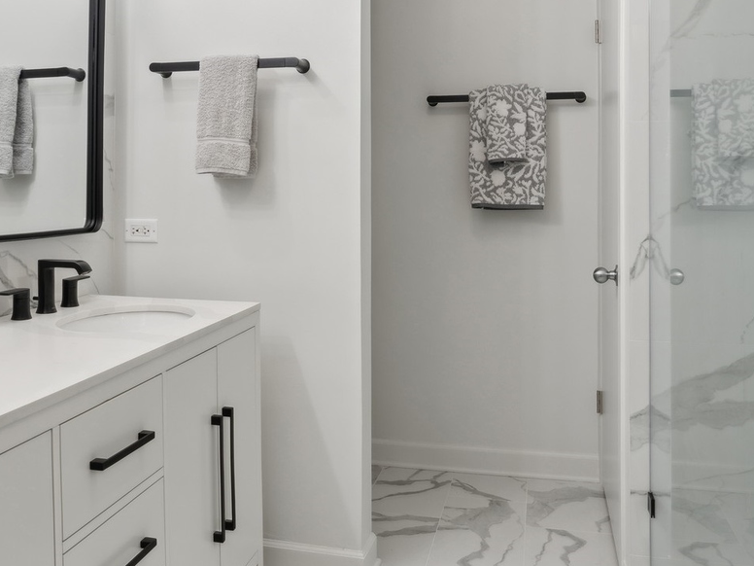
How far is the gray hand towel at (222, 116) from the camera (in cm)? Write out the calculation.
Endpoints: (228, 55), (224, 175)
Real size ≈ 37.1 cm
Apparent size = √((228 - 224)² + (175 - 55)²) = 120 px
Focal length ≈ 700 px
Distance = focal length × real size / apparent size = 700 × 37.1 / 120 = 216.4 cm
